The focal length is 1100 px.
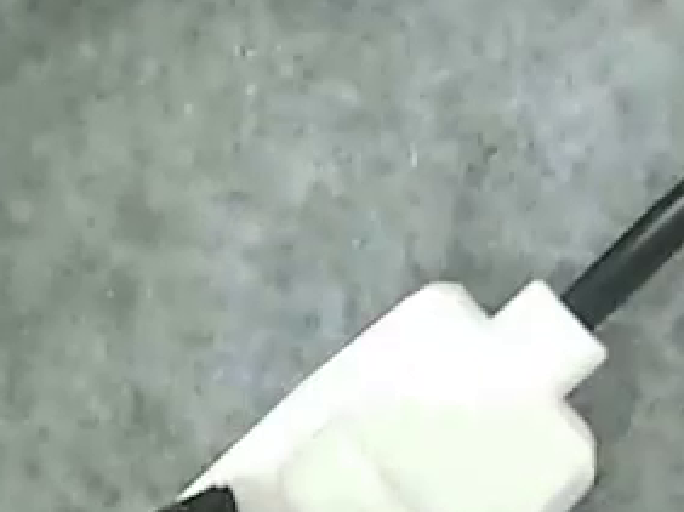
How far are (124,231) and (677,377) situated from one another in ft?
0.220

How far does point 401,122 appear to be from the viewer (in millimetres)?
116

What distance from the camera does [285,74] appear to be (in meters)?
0.116

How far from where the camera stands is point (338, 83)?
0.378 feet

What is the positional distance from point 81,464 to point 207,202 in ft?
0.120

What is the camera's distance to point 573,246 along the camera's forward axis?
4.87 inches

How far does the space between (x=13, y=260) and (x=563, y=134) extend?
0.061 m

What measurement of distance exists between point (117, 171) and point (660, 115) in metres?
0.057

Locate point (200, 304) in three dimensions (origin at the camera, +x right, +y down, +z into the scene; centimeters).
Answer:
(-1.6, 0.6, 12.5)

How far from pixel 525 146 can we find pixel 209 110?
0.033m

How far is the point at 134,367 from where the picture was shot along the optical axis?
0.127 m

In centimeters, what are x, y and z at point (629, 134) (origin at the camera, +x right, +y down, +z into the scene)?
(3.0, -1.3, 11.9)

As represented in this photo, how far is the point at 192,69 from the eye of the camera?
0.117 m

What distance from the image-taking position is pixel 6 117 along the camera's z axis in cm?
11.4

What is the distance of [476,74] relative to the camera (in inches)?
4.52

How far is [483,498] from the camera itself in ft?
0.378

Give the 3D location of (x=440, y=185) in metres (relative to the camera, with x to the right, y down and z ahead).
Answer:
(0.010, -0.007, 0.119)

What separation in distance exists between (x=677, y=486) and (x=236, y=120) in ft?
0.231
